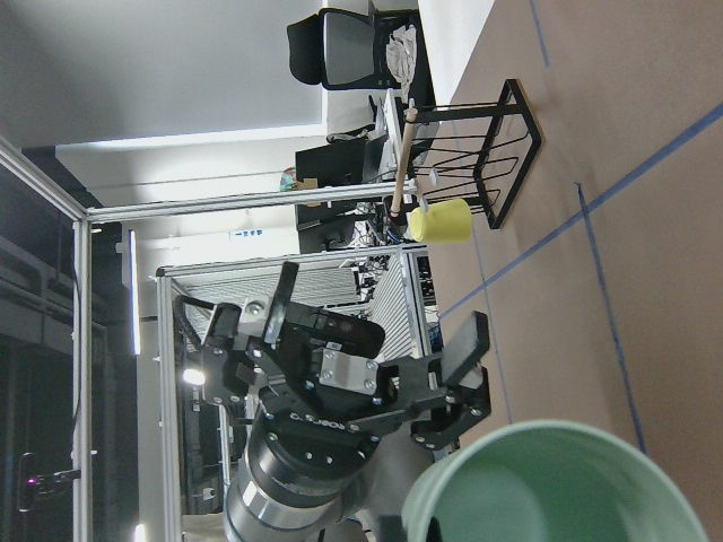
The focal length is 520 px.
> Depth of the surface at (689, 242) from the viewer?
47.2cm
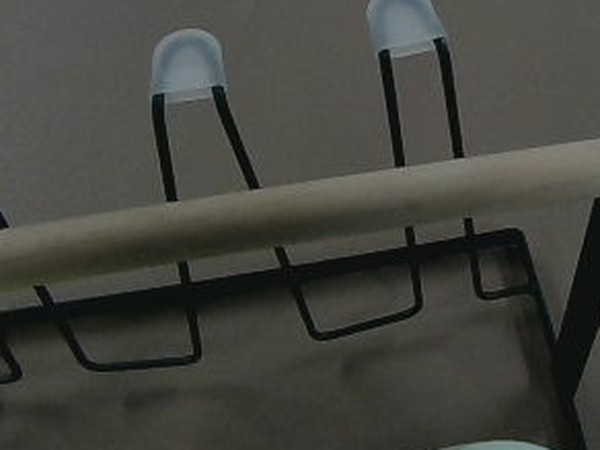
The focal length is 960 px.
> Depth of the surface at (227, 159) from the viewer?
43.8cm
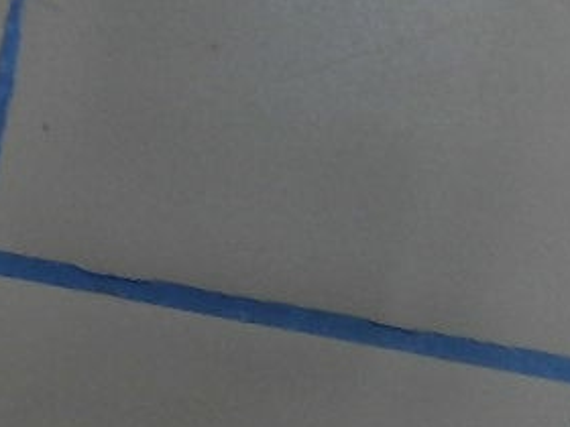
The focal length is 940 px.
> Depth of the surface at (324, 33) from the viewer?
38.3cm
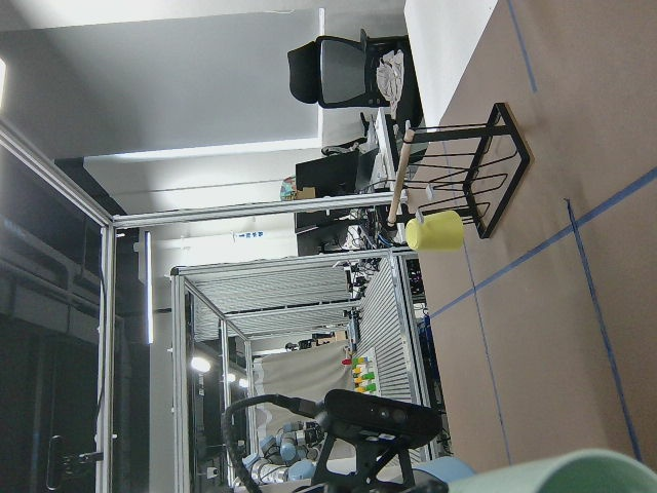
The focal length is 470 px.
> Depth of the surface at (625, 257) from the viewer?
53.2cm
